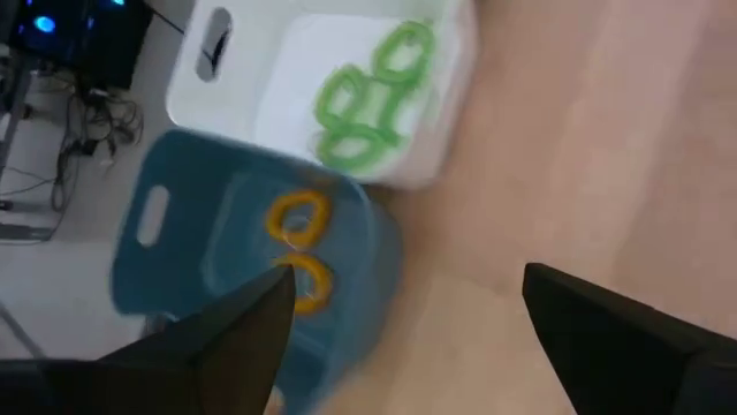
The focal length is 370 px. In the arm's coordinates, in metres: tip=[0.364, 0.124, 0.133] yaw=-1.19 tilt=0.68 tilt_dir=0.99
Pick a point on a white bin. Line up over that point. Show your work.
White bin: pixel (236, 107)
Where the gripper would land: (481, 280)
Offset right in the picture ≈ -0.178 m
Offset up in the picture ≈ 0.136 m
Picture right, in the arm's axes = (cos(yaw), sin(yaw)) = (cos(-1.19), sin(-1.19)) = (0.372, -0.928)
Picture up, in the arm's axes = (-sin(yaw), cos(yaw)) = (0.928, 0.372)
Move = offset right × picture right + offset up × picture up = -0.178 × (0.372, -0.928) + 0.136 × (0.928, 0.372) = (0.060, 0.216) m
Target = tip + move = (0.364, 0.124) + (0.060, 0.216) = (0.424, 0.340) m
Distance to move = √(0.060² + 0.216²) = 0.224 m
Lined up already (within 0.02 m)? 0.224 ≥ 0.02, so no
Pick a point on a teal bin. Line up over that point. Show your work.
Teal bin: pixel (223, 179)
Where the gripper would land: (481, 280)
Offset right in the picture ≈ -0.206 m
Offset up in the picture ≈ 0.085 m
Picture right, in the arm's axes = (cos(yaw), sin(yaw)) = (cos(-1.19), sin(-1.19)) = (0.372, -0.928)
Picture up, in the arm's axes = (-sin(yaw), cos(yaw)) = (0.928, 0.372)
Move = offset right × picture right + offset up × picture up = -0.206 × (0.372, -0.928) + 0.085 × (0.928, 0.372) = (0.002, 0.223) m
Target = tip + move = (0.364, 0.124) + (0.002, 0.223) = (0.366, 0.347) m
Distance to move = √(0.002² + 0.223²) = 0.223 m
Lined up already (within 0.02 m)? 0.223 ≥ 0.02, so no
